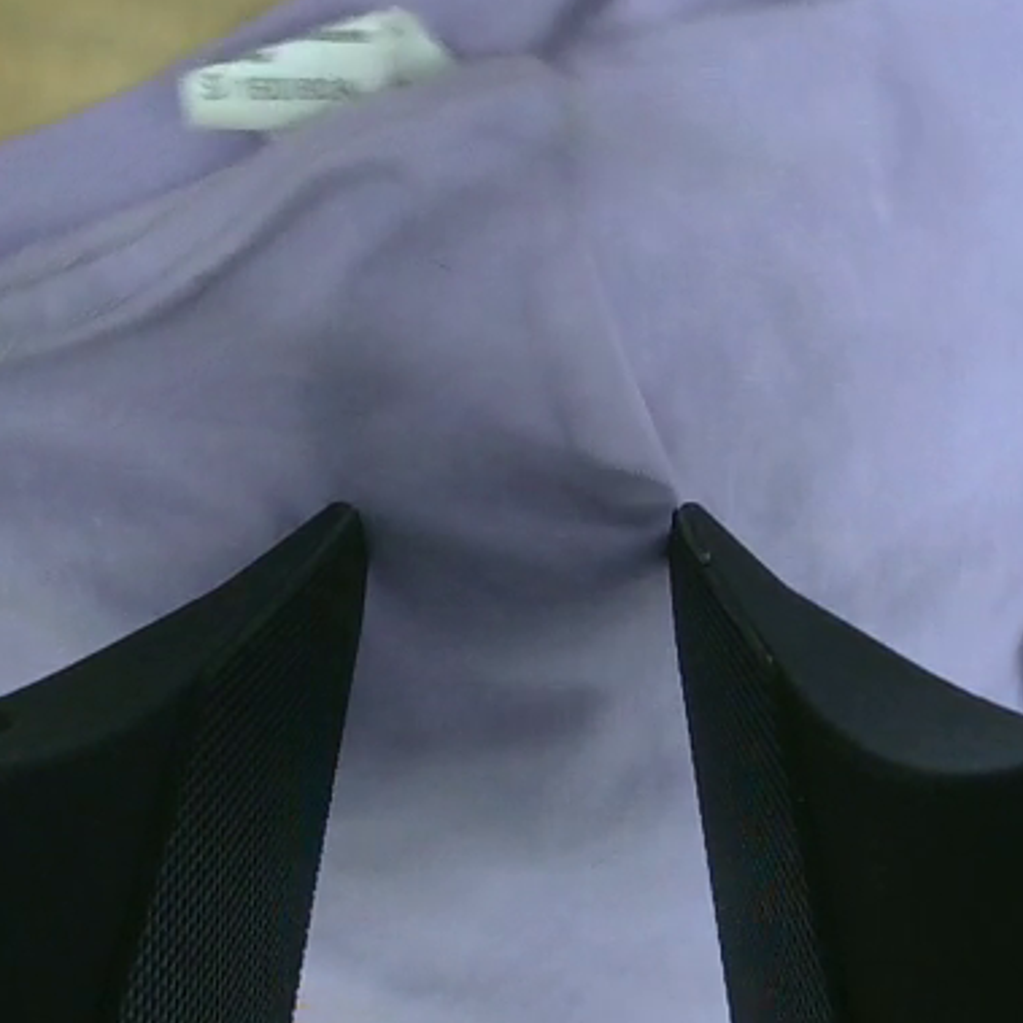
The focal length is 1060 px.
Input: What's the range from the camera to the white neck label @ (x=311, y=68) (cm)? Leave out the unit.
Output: 14
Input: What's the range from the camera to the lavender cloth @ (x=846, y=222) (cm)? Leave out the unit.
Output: 15
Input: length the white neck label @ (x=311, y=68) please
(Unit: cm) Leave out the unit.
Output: 3
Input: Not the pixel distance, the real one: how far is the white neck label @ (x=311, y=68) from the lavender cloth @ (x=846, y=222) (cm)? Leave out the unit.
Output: 8
